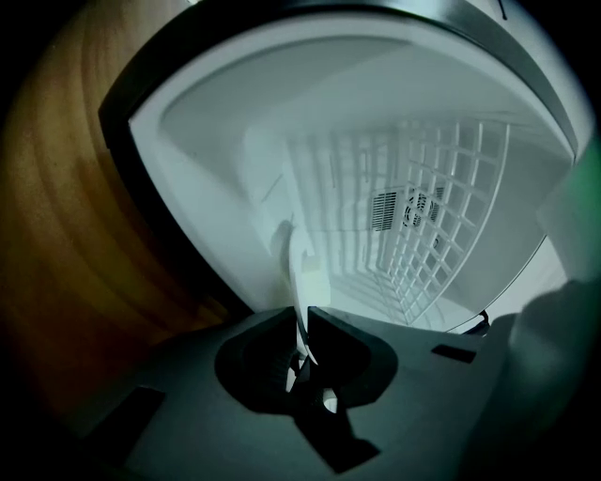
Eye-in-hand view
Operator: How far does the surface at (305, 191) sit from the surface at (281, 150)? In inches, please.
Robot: It comes to 3.2 inches.
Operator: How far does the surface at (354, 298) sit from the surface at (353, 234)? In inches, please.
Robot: It comes to 6.2 inches.
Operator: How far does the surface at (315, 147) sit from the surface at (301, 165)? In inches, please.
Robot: It comes to 1.5 inches.
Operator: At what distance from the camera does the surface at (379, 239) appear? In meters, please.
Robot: The depth is 0.313 meters.
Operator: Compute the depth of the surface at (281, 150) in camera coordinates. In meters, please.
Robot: Maybe 0.201 meters.
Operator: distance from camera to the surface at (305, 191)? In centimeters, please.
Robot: About 24.6 centimeters.
